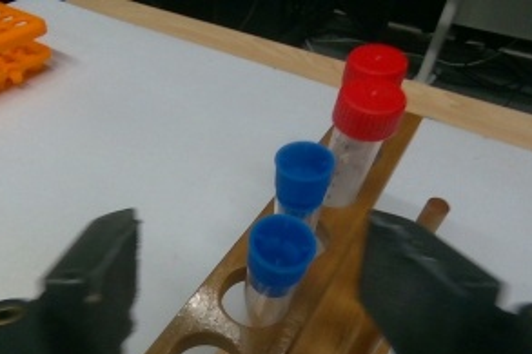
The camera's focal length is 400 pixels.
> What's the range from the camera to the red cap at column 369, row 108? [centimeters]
11.9 centimeters
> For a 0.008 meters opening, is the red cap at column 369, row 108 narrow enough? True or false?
False
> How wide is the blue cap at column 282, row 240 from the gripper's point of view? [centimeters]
1.5 centimeters
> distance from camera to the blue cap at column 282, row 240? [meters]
0.099 meters
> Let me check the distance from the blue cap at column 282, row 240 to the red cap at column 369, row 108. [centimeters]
5.3 centimeters
